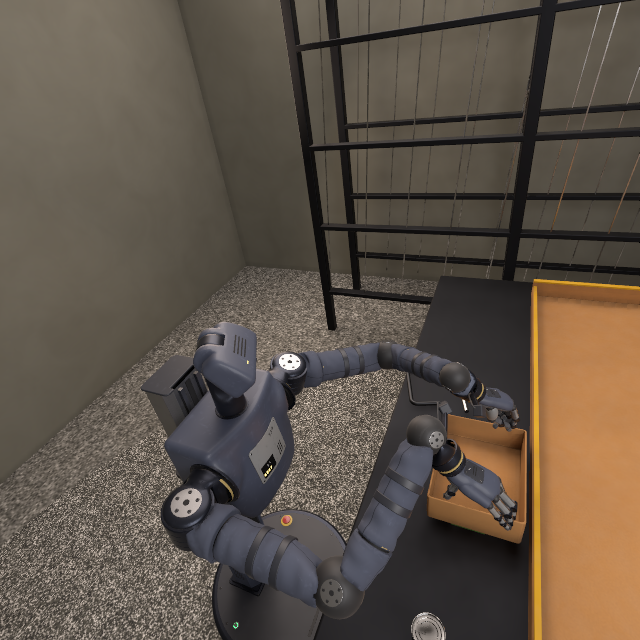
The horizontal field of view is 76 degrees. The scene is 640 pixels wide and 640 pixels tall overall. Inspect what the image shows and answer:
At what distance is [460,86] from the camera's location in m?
2.70

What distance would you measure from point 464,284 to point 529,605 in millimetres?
1493

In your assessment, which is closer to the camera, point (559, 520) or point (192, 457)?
point (192, 457)

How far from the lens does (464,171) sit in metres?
2.98

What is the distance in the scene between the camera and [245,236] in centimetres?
413.2

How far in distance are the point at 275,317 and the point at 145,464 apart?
5.026ft

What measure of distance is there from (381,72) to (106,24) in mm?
1824

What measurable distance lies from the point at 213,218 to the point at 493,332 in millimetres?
2848

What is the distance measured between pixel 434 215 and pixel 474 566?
272.1cm

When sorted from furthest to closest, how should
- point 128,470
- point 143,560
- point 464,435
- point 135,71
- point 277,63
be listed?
point 277,63 → point 135,71 → point 128,470 → point 143,560 → point 464,435

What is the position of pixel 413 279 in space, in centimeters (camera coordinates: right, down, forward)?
(84.5, -36.6, 365.8)

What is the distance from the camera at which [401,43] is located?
2691mm

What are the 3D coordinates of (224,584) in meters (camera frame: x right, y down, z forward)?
(-0.353, 0.979, 1.497)

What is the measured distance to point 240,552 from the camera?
0.75 metres

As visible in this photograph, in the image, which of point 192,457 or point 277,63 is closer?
point 192,457

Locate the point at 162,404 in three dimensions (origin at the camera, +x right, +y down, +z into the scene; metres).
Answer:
(-0.373, 0.200, 0.957)

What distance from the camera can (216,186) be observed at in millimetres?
3763

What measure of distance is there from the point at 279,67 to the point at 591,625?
11.518 feet

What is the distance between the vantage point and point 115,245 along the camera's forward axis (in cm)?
285.6

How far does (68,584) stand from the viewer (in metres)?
1.83

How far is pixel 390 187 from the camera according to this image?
300.2 cm

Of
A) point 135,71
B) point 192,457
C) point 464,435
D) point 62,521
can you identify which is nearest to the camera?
point 192,457
